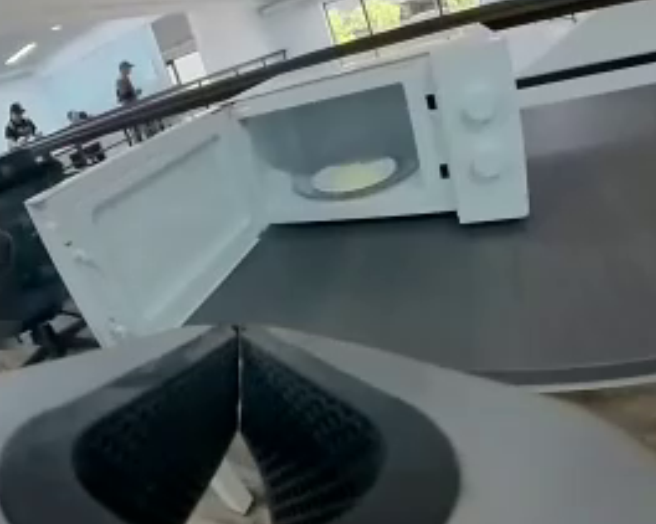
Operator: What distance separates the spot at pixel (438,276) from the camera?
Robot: approx. 51.7 cm
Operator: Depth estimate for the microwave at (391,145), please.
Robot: approx. 63.2 cm
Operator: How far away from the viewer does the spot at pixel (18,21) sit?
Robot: approx. 245.1 cm
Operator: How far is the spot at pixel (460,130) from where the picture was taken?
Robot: approx. 49.7 cm
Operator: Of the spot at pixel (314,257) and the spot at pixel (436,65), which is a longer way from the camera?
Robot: the spot at pixel (314,257)
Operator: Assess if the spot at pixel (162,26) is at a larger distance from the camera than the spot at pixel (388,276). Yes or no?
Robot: yes
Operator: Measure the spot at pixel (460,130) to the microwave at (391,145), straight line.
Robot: approx. 15.6 cm
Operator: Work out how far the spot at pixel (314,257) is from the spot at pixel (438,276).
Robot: approx. 20.1 cm
